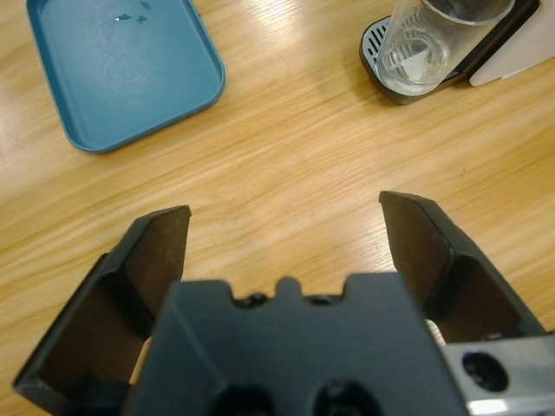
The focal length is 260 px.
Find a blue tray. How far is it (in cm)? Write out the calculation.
Pixel: (132, 65)
Endpoints: (48, 82), (205, 30)
Apparent span = √((205 - 48)² + (82 - 30)²) = 165 px
True span ≈ 17.1 cm
Depth = focal length × true span / apparent span = 260 × 17.1 / 165 = 26.9 cm
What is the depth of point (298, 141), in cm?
26.0
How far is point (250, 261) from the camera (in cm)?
24.6
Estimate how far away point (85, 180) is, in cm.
25.5
